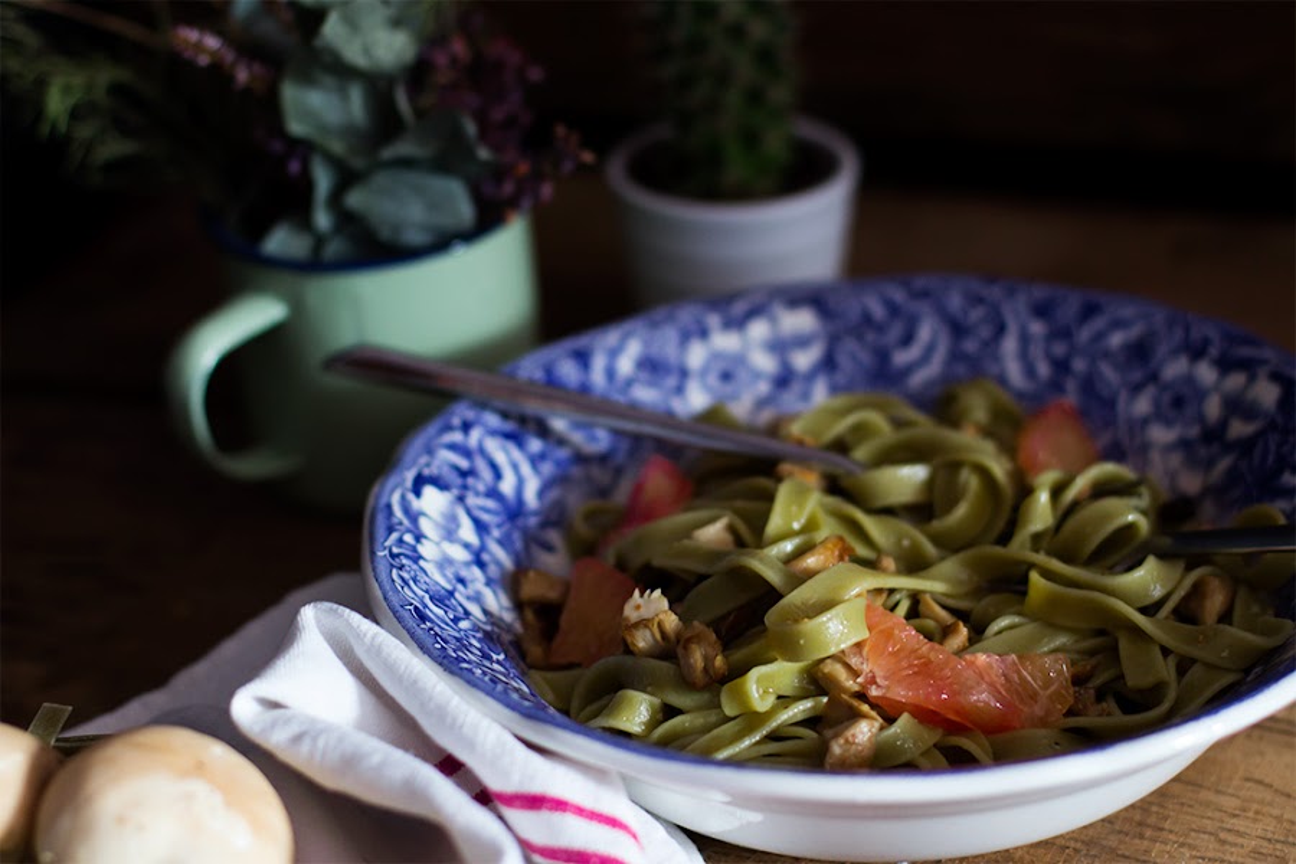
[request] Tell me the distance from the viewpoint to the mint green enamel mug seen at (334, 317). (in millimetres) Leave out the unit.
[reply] 606
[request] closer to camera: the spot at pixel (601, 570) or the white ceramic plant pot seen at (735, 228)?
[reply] spot at pixel (601, 570)
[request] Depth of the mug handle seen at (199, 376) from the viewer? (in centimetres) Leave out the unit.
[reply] 59.3
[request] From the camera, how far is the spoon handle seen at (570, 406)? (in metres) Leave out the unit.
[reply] 0.589
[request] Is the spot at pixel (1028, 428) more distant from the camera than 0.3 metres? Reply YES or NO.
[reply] YES.
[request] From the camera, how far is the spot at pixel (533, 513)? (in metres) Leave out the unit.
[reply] 0.592
